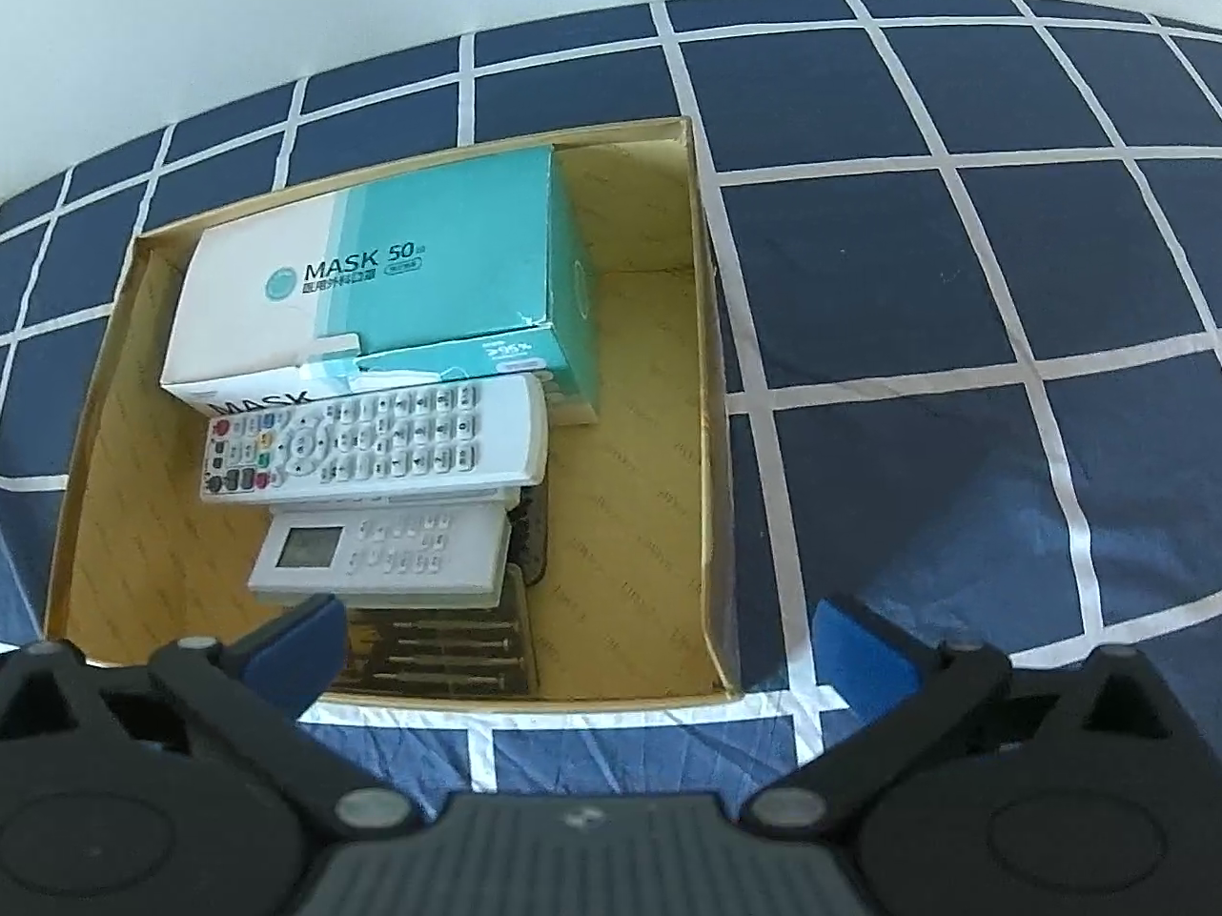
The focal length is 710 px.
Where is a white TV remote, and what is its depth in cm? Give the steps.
Position in the image: (376, 439)
Opposite edges: (367, 394), (380, 505)
Size in the image = sqrt((380 - 367)**2 + (505 - 394)**2) = 112 px
True size ~ 5.0 cm
Distance from the camera = focal length * true size / size in the image = 710 * 5.0 / 112 = 31.7 cm
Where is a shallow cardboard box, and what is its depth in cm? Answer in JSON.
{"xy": [709, 406], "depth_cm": 24.8}
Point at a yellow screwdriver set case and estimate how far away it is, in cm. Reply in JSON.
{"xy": [447, 649], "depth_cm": 32.2}
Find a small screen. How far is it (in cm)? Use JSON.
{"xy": [310, 548], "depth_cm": 30.5}
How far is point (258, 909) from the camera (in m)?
0.040
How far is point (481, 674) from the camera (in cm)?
31.9
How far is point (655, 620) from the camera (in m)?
0.320
